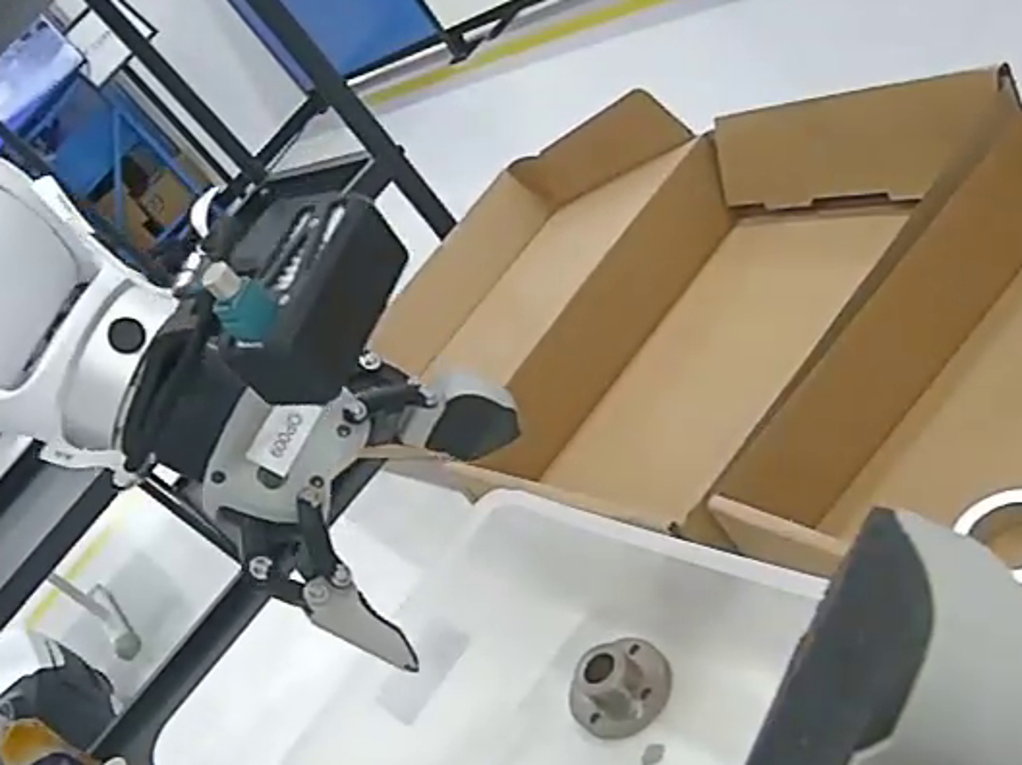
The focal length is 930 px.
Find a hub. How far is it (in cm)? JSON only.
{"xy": [621, 682], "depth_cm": 45.4}
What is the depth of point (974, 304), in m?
0.469
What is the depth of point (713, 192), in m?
0.657
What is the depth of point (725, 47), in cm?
209.1
